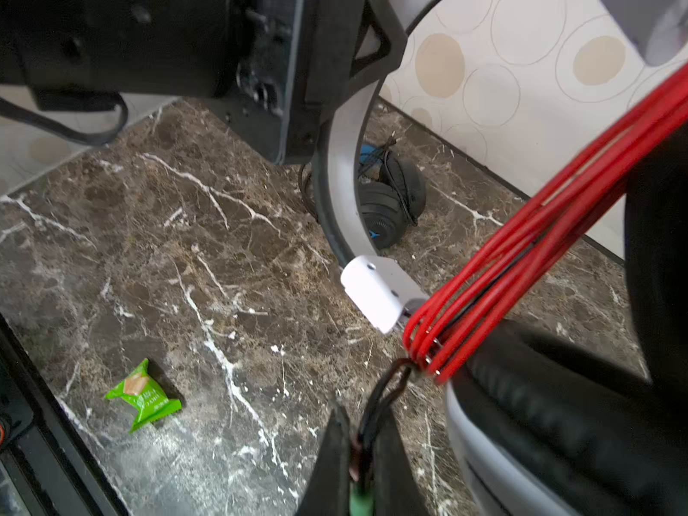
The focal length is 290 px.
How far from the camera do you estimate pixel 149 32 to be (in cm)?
7.1

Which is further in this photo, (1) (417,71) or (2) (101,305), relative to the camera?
(1) (417,71)

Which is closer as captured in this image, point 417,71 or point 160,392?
point 160,392

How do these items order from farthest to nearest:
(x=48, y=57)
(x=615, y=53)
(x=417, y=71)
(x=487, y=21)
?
1. (x=417, y=71)
2. (x=487, y=21)
3. (x=615, y=53)
4. (x=48, y=57)

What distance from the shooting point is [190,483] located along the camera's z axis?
0.352 metres

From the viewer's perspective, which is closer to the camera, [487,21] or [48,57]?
[48,57]

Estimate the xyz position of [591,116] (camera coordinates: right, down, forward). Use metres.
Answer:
(0.379, -0.202, 0.414)

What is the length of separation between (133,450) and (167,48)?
0.443 meters

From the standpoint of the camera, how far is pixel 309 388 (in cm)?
39.3

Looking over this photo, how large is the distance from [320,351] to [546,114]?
0.507 metres

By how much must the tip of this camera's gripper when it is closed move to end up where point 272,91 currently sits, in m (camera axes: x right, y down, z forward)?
(-0.025, -0.093, -0.012)

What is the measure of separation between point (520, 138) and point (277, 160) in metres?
0.569

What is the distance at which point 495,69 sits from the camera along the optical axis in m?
0.468

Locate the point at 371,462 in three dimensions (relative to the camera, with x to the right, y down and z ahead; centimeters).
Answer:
(0.7, 4.9, 7.4)

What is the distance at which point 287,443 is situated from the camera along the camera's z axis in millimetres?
367

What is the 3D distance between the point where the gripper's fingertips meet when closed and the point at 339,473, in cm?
2.9

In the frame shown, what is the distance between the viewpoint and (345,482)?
65mm

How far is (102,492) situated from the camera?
34.8cm

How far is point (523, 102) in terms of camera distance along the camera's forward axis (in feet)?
1.537

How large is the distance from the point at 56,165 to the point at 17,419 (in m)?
0.436

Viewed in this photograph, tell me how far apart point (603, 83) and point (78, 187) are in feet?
2.734

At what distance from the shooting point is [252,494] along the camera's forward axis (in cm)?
34.7

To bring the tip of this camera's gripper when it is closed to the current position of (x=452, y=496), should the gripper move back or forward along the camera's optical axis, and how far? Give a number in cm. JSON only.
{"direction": "forward", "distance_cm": 24.9}

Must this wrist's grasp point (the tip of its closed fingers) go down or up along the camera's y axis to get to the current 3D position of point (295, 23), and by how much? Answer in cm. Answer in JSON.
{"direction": "up", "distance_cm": 10.2}

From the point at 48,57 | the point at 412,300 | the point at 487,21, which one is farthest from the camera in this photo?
the point at 487,21

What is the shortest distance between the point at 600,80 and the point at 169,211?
0.682m

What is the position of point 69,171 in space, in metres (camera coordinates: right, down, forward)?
(-0.473, -0.140, 0.532)
